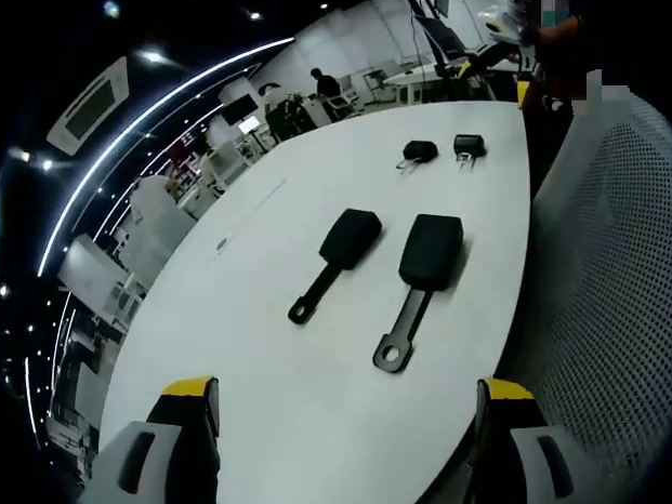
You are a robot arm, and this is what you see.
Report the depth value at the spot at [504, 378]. Around 12.6 cm.
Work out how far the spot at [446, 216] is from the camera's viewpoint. Around 21.9 cm.
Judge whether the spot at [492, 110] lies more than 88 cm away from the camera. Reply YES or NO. NO.
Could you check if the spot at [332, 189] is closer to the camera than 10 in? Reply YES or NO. NO.
